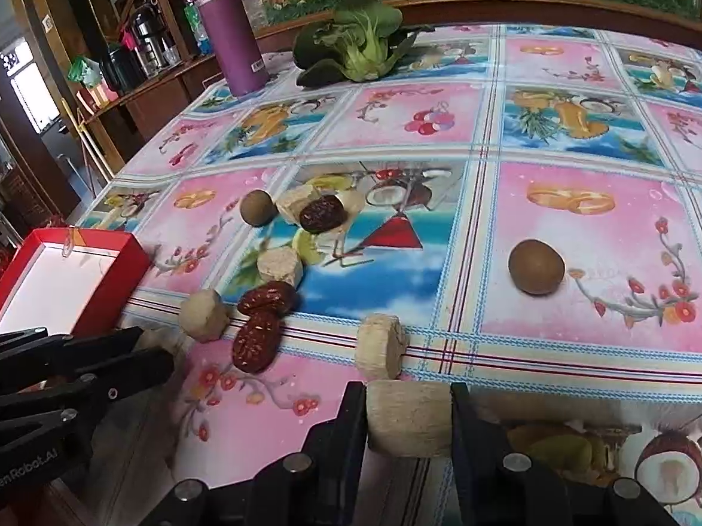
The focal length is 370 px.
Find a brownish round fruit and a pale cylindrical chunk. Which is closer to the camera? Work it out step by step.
Brownish round fruit: at (535, 266), depth ≈ 14.8 cm
Pale cylindrical chunk: at (409, 415), depth ≈ 10.3 cm
Compare the depths: 10.3 < 14.8
Closer to the camera: pale cylindrical chunk
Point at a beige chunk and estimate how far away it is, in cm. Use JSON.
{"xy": [279, 263], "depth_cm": 18.0}
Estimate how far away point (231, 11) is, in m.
0.341
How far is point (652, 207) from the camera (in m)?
0.182
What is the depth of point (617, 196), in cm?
19.0
